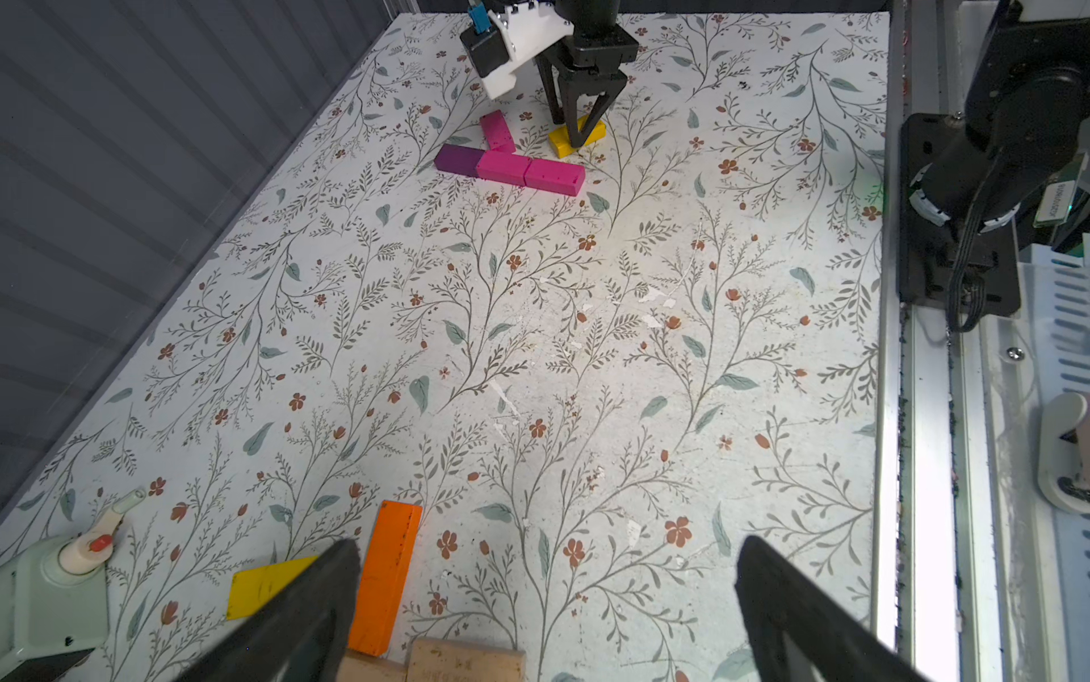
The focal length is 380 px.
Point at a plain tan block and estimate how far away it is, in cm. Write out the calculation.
Location: (460, 657)
Edge pixels: (409, 660), (524, 660)
Size in the image = 524 − 409 = 115 px
Real size ≈ 7.6 cm
Depth = focal length × real size ÷ size in the image = 380 × 7.6 ÷ 115 = 25.1 cm
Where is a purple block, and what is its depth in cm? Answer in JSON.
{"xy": [456, 159], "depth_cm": 44.4}
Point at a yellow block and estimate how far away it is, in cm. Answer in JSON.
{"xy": [255, 586], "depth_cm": 28.4}
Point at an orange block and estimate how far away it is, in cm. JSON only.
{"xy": [388, 560], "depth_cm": 27.6}
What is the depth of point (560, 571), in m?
0.266
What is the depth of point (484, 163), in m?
0.432
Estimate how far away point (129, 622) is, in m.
0.303
